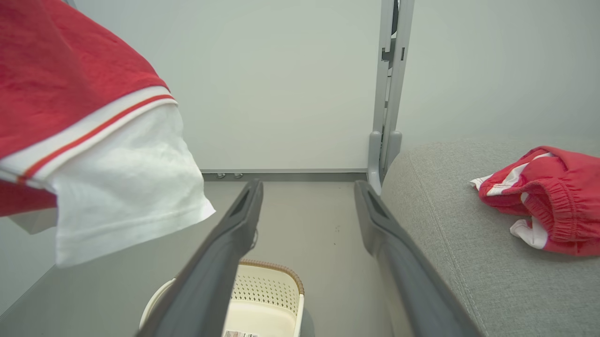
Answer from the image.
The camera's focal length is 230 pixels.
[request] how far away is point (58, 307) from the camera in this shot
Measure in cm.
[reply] 62.4 centimetres
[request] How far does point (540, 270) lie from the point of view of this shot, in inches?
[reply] 9.3 inches
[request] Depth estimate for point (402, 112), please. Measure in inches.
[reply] 29.6 inches
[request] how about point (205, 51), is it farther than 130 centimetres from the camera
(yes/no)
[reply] no
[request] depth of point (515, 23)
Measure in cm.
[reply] 57.5 centimetres
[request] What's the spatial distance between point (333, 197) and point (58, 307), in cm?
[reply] 92.1 centimetres
